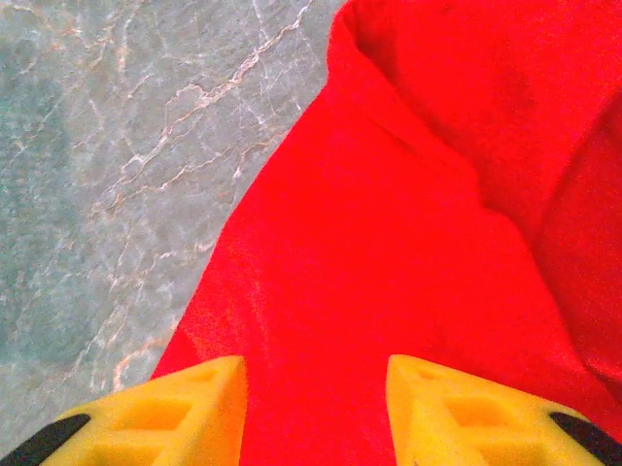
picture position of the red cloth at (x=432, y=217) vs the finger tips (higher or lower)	Higher
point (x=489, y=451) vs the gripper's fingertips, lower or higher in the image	Lower
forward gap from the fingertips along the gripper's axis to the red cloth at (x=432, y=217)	0.049 meters
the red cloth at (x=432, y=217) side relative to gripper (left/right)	Right
